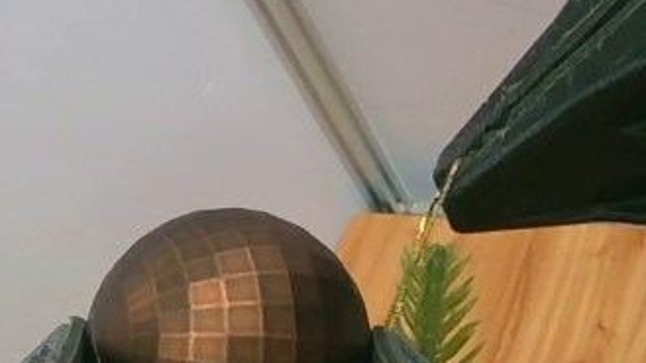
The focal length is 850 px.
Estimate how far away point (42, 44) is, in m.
0.585
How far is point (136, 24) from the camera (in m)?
0.647
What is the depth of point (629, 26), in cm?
12.1
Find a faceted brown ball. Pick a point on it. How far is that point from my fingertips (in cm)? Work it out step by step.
Where the fingertips would meet: at (231, 347), depth ≈ 14.9 cm
Faceted brown ball: at (232, 342), depth ≈ 12.3 cm
Ahead = object depth − fingertip depth = 12.3 − 14.9 = -2.6 cm
Right of the fingertips ≈ 0.0 cm
Down from the fingertips ≈ -0.4 cm
Straight-line distance = √(ahead² + right² + down²) = √((-2.6)² + 0.0² + (-0.4)²) = 2.6 cm
